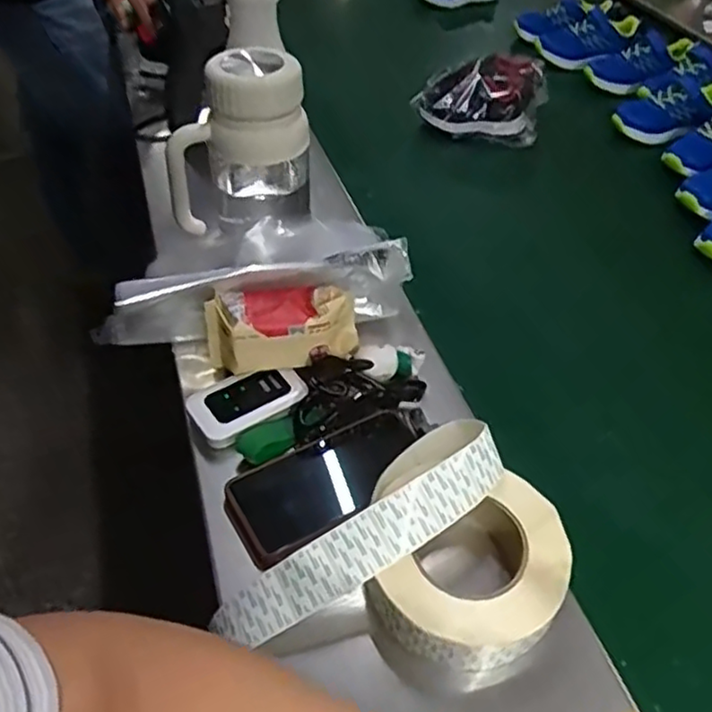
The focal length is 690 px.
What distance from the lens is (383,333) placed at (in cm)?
68.9

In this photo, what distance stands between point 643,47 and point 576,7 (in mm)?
192

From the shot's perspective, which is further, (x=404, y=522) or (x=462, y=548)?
(x=462, y=548)

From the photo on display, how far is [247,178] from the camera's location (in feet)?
2.464

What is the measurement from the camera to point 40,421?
1540mm

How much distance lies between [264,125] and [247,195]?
9.5cm

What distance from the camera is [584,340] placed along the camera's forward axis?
0.908 m

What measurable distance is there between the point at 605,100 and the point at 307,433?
906 mm

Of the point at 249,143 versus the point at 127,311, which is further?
the point at 249,143

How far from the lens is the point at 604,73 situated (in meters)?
1.190

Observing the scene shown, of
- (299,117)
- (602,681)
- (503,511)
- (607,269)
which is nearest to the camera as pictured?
(602,681)

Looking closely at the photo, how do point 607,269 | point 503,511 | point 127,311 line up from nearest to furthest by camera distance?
point 503,511 < point 127,311 < point 607,269

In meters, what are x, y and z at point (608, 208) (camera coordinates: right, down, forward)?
(0.347, -0.203, 0.950)

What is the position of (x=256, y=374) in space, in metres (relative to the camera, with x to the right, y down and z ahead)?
(-0.088, 0.016, 0.614)

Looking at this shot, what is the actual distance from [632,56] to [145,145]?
0.817 metres

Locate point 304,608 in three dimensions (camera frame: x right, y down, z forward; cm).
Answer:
(-3.4, 16.7, 45.8)

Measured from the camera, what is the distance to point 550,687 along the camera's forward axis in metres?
0.454

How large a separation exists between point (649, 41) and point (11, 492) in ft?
5.197

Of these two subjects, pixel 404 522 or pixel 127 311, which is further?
pixel 127 311

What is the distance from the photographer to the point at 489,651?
0.446 m

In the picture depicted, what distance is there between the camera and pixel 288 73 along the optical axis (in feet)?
2.151

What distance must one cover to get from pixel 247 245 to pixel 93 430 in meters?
1.019

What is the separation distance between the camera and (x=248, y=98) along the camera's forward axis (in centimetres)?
63.7
